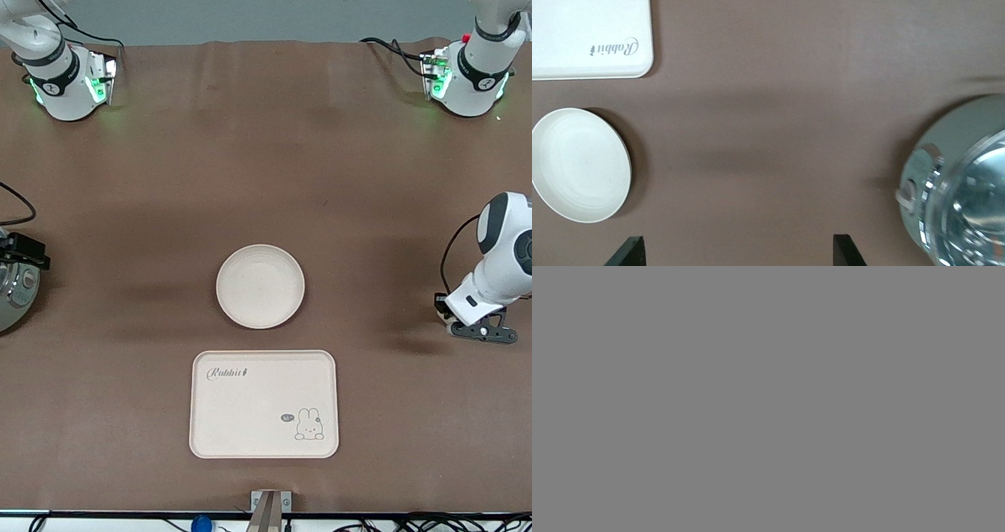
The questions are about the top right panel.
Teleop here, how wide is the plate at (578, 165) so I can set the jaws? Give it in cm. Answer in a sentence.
The width across the plate at (578, 165) works out to 19.7 centimeters.
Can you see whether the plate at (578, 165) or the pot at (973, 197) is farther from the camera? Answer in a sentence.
Looking at the plate at (578, 165) and the pot at (973, 197), the one further back is the plate.
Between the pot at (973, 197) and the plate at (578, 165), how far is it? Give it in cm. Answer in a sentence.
The 3D distance between the plate at (578, 165) and the pot at (973, 197) comes to 60.1 centimeters.
